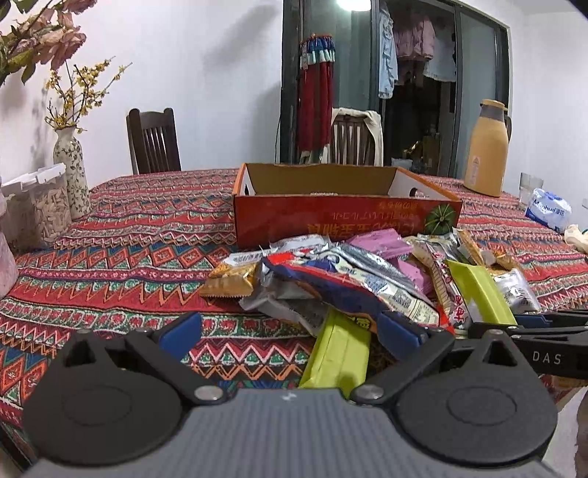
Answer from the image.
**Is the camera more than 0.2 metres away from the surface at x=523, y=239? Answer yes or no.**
Yes.

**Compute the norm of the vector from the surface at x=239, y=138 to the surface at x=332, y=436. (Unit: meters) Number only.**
2.11

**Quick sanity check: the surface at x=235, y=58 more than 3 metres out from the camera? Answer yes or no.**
No.

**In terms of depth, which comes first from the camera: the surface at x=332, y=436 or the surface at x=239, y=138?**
surface at x=332, y=436

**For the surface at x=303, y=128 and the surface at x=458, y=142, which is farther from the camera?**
surface at x=458, y=142

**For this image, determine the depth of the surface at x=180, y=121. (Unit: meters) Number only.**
1.36

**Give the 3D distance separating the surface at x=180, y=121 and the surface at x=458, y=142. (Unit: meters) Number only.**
2.39

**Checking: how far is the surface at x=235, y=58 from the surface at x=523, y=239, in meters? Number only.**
2.05

